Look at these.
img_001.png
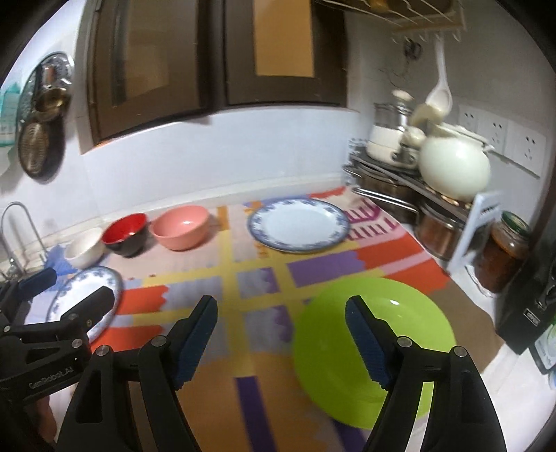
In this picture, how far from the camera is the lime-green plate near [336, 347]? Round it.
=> 9 inches
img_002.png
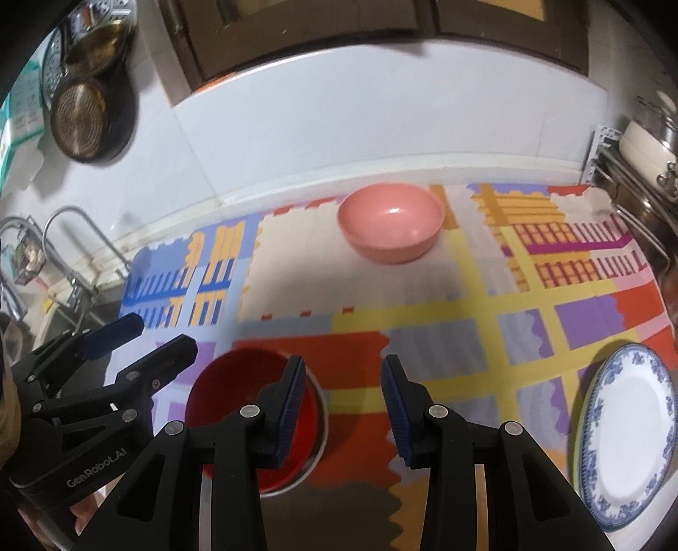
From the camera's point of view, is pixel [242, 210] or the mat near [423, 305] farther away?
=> pixel [242, 210]
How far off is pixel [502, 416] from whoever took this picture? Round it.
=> 7 inches
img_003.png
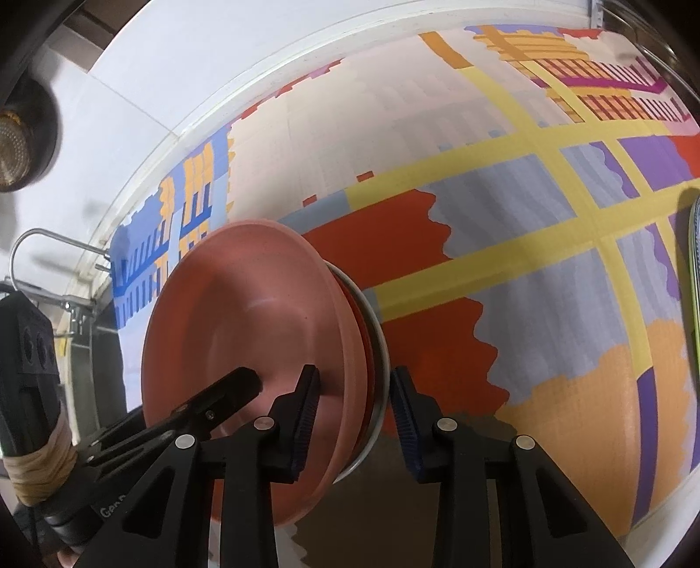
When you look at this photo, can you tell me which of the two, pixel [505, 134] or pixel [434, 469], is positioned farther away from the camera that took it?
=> pixel [505, 134]
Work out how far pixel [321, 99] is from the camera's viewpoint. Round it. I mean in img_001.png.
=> 20 inches
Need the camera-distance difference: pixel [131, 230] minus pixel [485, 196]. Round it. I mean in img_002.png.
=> 3 inches
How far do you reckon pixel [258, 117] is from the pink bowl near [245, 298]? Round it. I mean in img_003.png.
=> 10 inches
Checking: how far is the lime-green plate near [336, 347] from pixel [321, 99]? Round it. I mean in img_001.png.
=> 24 inches
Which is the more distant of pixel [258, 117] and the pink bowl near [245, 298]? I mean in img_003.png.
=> pixel [258, 117]
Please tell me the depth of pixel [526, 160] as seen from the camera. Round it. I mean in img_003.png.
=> 6 inches
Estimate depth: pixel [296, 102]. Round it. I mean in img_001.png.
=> 20 inches
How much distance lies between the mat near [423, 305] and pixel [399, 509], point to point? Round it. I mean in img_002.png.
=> 8 inches
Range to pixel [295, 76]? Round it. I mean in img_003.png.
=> 10 inches
